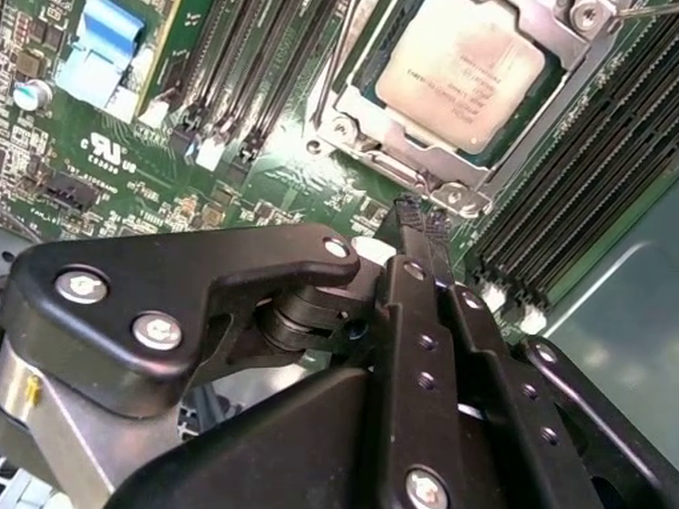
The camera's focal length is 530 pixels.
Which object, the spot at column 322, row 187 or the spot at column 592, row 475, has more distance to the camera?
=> That would be the spot at column 322, row 187.
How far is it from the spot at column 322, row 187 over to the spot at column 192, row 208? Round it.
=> ~2 in
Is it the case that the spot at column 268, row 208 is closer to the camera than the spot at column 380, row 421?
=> No
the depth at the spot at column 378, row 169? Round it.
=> It's 7 in away.
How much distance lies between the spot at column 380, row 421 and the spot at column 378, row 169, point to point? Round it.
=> It comes to 5 in.
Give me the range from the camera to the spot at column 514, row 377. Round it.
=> It's 4 in away.
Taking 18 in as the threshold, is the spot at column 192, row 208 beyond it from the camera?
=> No
